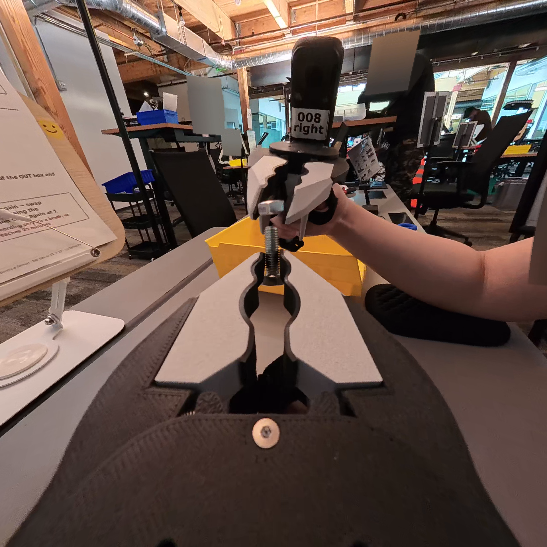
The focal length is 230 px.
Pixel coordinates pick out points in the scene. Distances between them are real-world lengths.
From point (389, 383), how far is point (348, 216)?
Straight line: 10.6 inches.

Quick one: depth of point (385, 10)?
Roughly 163.8 inches from the viewpoint.

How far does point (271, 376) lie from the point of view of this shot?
That's 10.4 inches.

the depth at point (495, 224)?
I'd say 109.5 inches.

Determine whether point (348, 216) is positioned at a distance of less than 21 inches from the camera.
Yes

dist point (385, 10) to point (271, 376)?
About 258.3 inches.

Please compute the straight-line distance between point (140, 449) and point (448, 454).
Roughly 2.6 inches.

